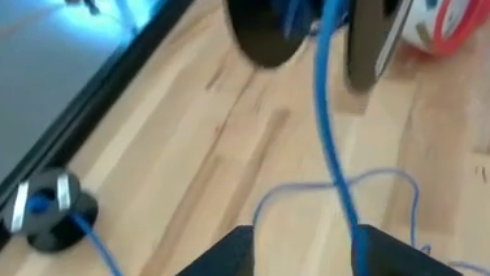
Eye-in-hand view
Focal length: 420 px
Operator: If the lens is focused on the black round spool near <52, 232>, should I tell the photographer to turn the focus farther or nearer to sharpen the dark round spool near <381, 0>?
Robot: nearer
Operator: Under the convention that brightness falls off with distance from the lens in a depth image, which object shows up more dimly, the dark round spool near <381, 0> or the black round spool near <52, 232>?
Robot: the black round spool
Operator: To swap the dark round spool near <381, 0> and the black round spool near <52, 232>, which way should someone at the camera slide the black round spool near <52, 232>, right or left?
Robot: right
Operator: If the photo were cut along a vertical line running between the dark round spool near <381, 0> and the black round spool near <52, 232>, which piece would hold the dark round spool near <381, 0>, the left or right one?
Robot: right
